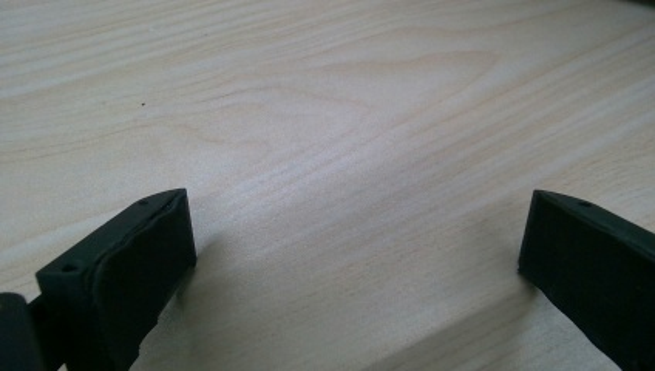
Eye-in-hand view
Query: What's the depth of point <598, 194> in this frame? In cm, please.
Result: Maybe 10.6 cm.
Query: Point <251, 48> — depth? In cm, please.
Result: It's about 13.4 cm away.
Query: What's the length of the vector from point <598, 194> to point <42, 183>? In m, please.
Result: I get 0.179 m.
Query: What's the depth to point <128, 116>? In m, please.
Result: Around 0.120 m.
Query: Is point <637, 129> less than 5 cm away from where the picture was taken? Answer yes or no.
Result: no
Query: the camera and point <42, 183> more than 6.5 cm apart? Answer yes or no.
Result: yes
